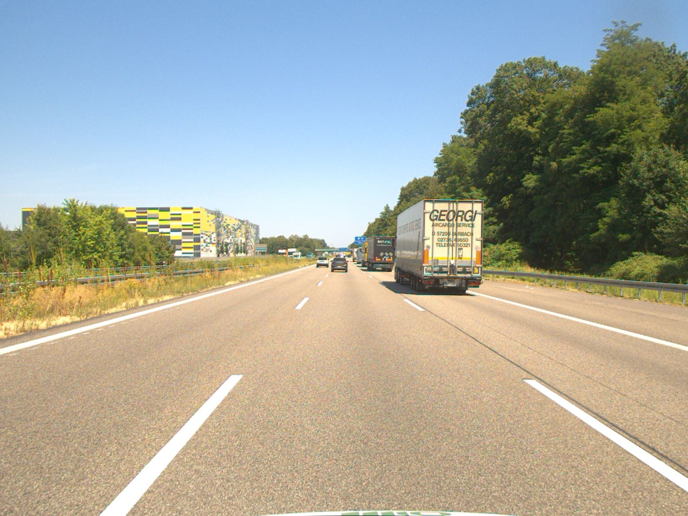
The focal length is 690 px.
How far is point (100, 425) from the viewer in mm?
6301

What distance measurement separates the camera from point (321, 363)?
9.86 meters

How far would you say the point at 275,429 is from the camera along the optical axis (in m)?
6.14

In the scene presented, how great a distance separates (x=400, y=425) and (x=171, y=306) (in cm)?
1570

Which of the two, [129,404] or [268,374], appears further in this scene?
[268,374]

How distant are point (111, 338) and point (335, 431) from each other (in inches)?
307

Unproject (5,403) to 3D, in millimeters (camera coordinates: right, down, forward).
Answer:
(-3461, 1416, 7191)

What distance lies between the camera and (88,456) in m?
5.27

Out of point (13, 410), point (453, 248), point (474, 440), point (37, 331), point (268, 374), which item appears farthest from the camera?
point (453, 248)

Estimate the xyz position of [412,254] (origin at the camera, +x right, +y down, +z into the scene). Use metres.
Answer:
(3.44, -0.15, 34.72)

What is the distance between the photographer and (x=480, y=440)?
19.1ft

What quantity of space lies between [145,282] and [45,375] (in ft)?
59.1

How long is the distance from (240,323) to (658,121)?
2462 inches

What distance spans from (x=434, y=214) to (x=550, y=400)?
21679mm

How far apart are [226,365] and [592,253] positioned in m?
66.5

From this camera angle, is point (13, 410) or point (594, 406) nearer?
point (13, 410)

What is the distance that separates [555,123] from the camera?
78.8 m

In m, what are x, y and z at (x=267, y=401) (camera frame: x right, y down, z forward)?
(-0.80, 1.43, 7.30)

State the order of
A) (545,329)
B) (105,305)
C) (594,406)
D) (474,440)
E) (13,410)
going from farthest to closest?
(105,305) > (545,329) > (594,406) > (13,410) > (474,440)

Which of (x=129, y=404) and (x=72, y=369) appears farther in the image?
(x=72, y=369)

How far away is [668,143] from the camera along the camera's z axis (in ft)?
223

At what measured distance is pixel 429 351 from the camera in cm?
1129

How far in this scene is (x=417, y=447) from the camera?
561 centimetres
